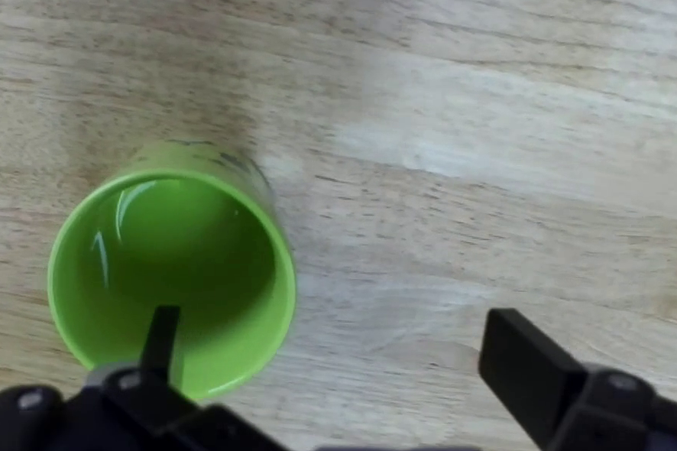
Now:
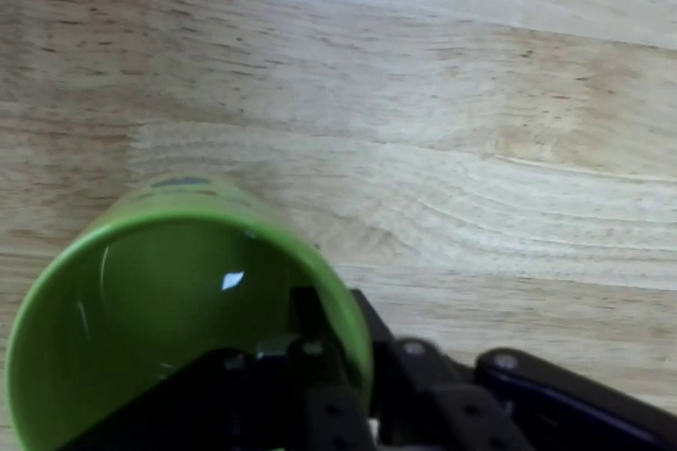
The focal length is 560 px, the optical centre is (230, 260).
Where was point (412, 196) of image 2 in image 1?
[581, 339]
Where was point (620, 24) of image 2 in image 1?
out of view
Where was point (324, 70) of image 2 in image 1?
[533, 245]
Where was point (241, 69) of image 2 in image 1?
[468, 240]
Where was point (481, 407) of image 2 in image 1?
on the gripper
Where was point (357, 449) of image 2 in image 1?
on the gripper
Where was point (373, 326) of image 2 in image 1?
on the gripper
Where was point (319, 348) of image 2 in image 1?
on the gripper
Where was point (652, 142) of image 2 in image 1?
out of view
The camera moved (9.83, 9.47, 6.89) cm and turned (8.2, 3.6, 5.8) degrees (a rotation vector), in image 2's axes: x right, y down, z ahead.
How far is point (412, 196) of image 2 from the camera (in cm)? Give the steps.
Same point in image 1: (581, 339)
Lens distortion: small
With the camera's turn undone = (581, 339) rotated by (-8.2, -3.6, -5.8) degrees = (552, 384)
Shift in y = 384 − 196 = 188 px
Pixels from centre = 384 − 260 = 124 px
Depth = (focal length × move down − pixels from centre × move ahead) / shift = (560 × 9.47 − 124 × 6.89) / 188 = (5303.2 − 854.36) / 188 = 4448.84 / 188 = 23.7 cm
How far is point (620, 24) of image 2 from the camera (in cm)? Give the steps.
Same point in image 1: out of view, so can't triangulate
Depth ≈ 23.0 cm
